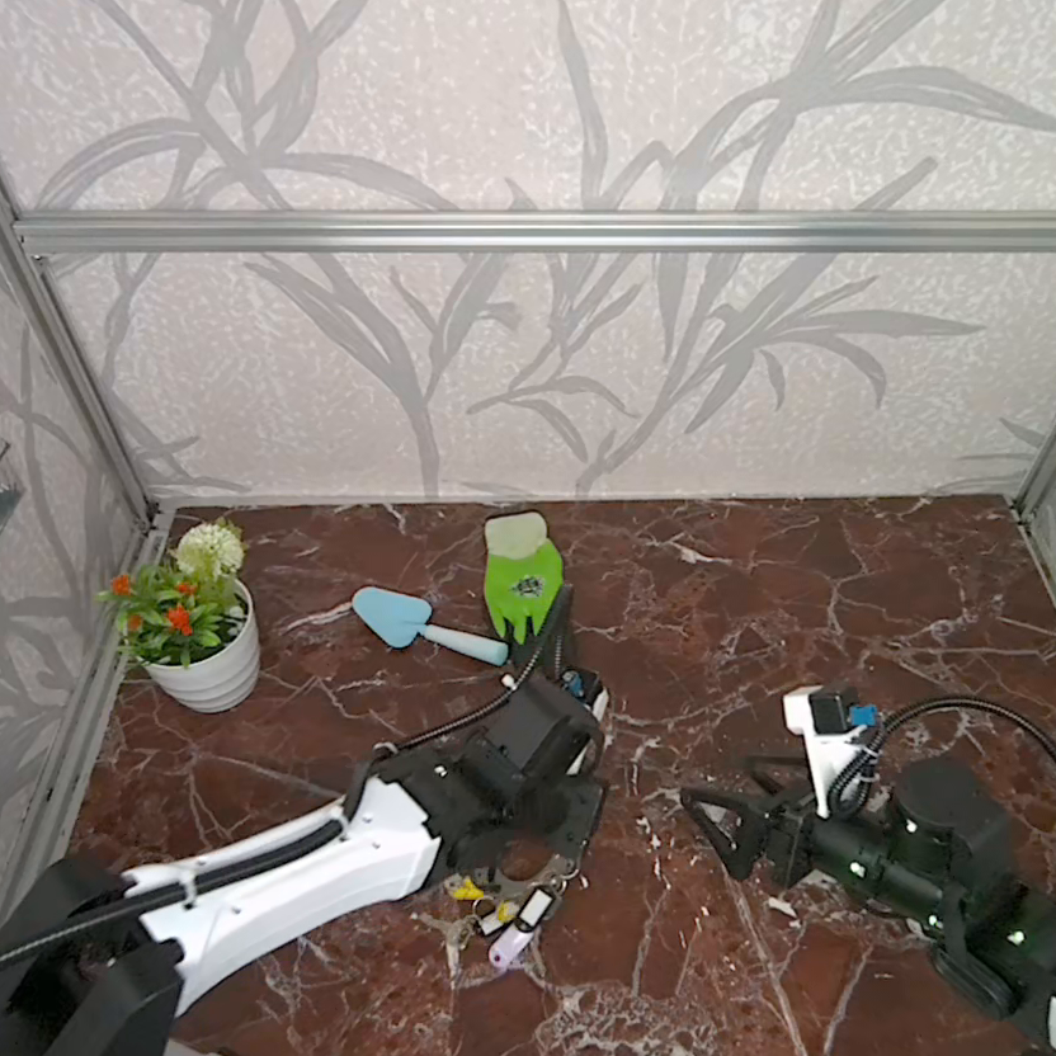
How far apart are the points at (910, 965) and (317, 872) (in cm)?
60.4
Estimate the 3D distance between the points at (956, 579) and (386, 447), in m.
0.737
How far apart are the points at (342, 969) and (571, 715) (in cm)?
39.0
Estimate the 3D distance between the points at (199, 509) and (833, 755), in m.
0.876
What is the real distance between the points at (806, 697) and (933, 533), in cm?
62.3
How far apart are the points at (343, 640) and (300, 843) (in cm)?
60.0
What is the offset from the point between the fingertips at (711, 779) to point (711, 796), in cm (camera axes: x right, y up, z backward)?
-1.0, 0.0, 6.0
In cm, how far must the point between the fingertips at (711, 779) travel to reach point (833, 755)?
11.4
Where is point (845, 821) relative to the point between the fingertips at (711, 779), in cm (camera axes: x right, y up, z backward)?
8.3, -1.3, 8.5
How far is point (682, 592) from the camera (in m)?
1.148
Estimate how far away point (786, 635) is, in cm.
110.0
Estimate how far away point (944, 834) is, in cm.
58.5
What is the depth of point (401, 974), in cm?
85.3
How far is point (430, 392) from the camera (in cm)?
114.2
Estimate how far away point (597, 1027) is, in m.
0.823
